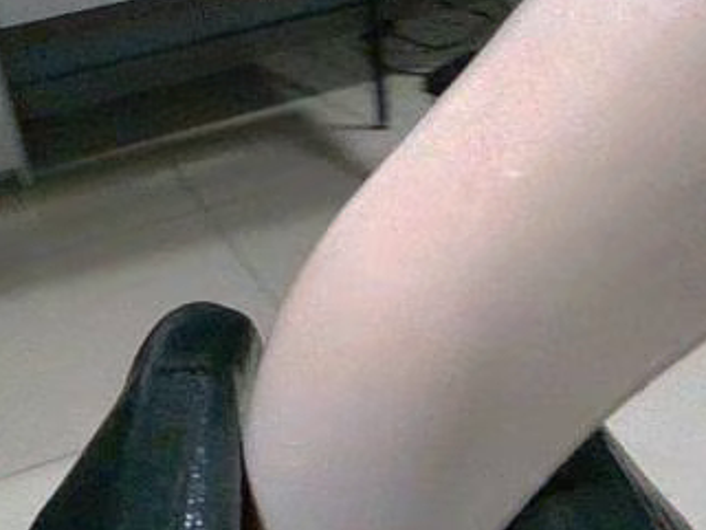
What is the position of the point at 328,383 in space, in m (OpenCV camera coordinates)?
(-0.002, 0.008, 0.063)

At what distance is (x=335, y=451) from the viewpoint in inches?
2.47

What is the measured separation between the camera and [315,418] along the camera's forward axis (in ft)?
0.208

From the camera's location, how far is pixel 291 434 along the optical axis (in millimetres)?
64

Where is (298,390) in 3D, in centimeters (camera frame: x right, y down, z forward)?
(-0.4, 0.9, 6.5)

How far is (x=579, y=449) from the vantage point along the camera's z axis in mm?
69

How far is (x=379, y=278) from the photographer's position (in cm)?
6.1

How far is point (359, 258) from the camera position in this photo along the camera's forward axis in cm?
6.3

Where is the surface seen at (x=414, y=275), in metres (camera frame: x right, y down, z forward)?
(0.004, 0.001, 0.060)

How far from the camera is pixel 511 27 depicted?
65 mm

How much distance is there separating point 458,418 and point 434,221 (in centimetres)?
1.3

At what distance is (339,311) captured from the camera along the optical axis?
0.063 m

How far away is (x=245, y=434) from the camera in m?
0.068

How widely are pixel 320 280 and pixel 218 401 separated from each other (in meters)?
0.012
